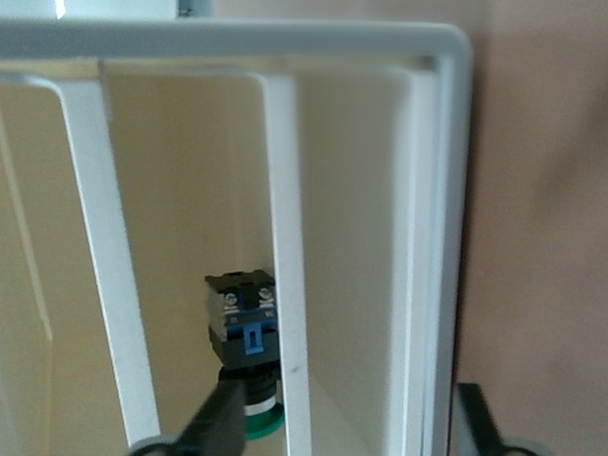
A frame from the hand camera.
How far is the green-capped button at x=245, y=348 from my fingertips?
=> approximately 18 centimetres
